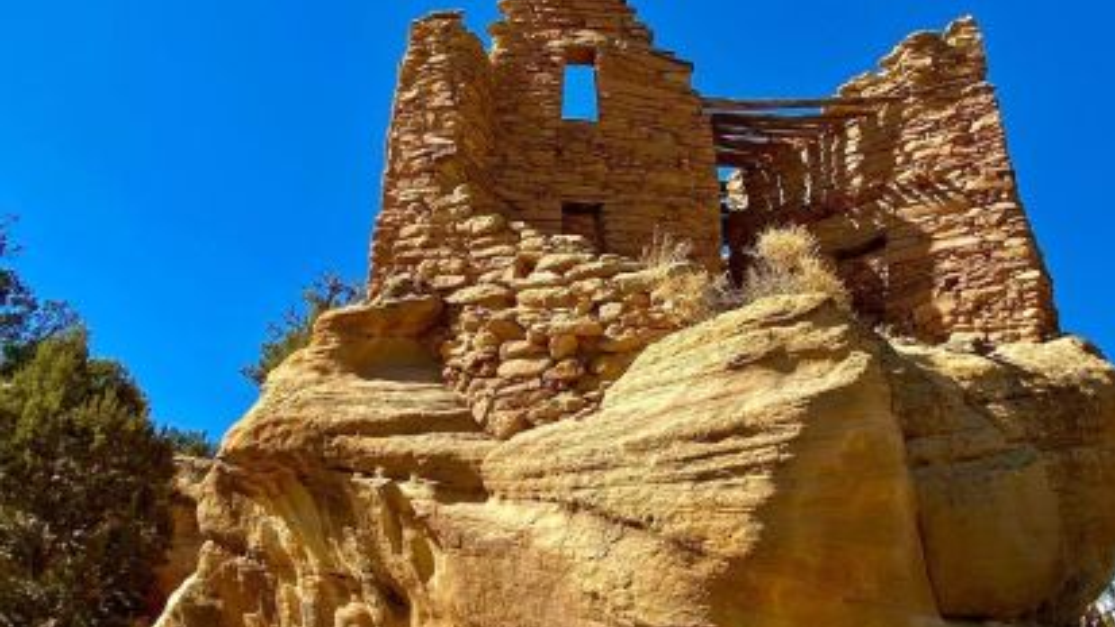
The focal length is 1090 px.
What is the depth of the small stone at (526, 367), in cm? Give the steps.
Opposite edges: (497, 368), (549, 365)
Physical size ≈ 40.4 cm
Size in the image = √((549 - 497)² + (368 - 365)²) = 52 px
Depth = focal length × physical size / size in the image = 1090 × 40.4 / 52 = 846.8 cm
